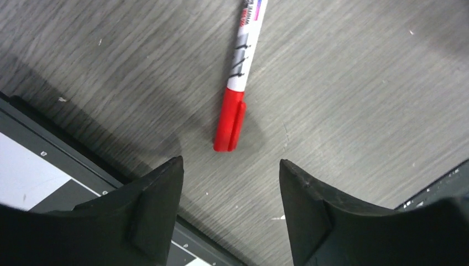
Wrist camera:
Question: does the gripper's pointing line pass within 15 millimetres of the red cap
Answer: no

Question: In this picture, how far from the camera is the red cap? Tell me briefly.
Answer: About 134 millimetres from the camera.

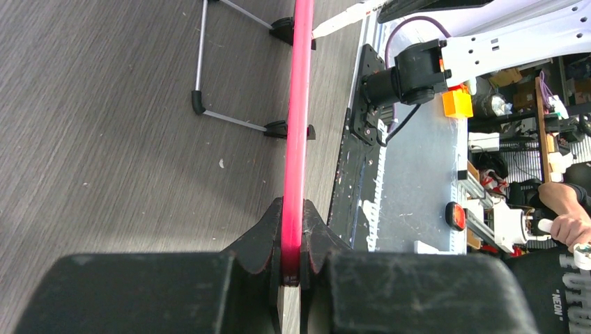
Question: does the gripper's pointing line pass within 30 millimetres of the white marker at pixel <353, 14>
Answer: no

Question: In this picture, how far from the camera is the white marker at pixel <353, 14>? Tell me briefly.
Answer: About 197 millimetres from the camera.

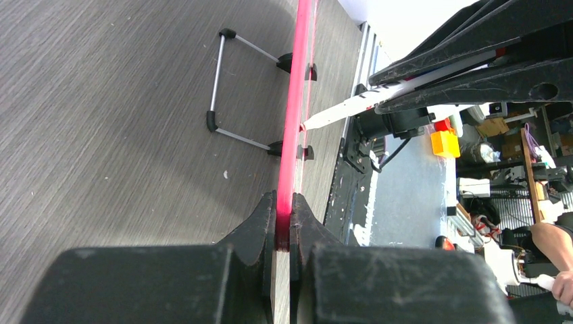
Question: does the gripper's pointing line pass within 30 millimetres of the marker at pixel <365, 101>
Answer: no

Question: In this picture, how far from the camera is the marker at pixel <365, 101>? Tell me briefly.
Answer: About 166 millimetres from the camera.

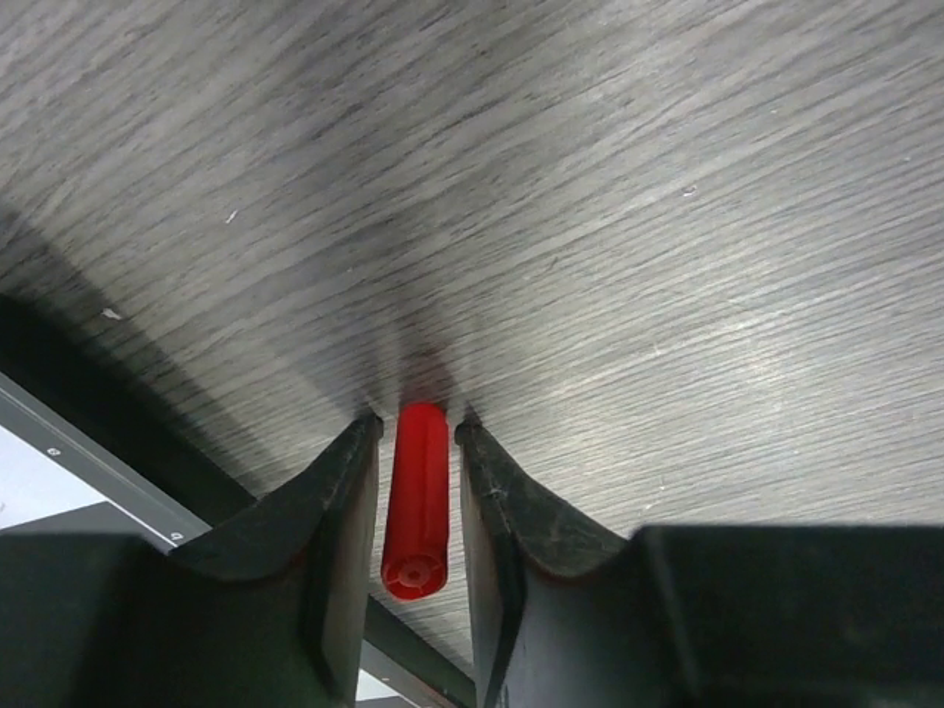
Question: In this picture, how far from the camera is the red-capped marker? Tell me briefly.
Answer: About 117 millimetres from the camera.

